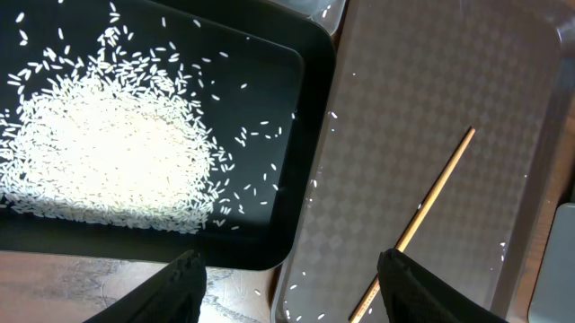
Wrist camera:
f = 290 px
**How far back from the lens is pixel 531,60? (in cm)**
33 cm

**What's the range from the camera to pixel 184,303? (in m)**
0.08 m

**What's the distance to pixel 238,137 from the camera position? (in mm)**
237 mm

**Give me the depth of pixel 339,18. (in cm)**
25 cm

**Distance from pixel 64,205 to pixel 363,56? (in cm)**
27 cm

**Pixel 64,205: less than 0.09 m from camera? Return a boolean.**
false

